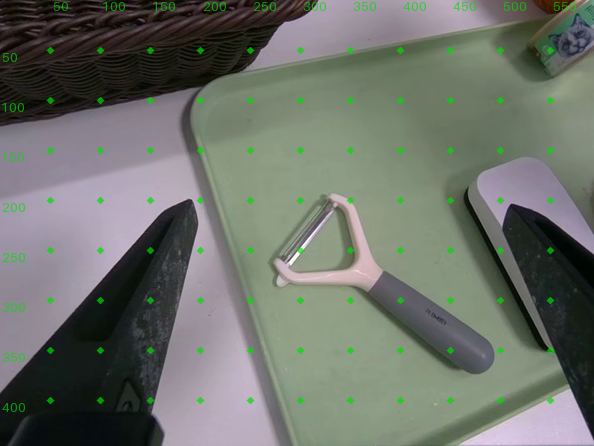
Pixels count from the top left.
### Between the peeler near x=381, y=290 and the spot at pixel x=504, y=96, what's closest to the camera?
The peeler near x=381, y=290

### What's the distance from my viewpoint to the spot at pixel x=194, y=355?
9.5 inches

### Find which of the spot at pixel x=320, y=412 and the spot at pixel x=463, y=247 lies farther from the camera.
The spot at pixel x=463, y=247

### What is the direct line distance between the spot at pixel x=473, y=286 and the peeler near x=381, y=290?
2.8 inches

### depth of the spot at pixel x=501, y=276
10.9 inches

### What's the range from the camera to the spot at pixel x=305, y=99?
11.9 inches

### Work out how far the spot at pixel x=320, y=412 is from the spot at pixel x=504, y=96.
10.9 inches

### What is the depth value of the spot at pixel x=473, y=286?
10.7 inches

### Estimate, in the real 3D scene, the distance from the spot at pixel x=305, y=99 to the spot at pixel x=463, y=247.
6.1 inches

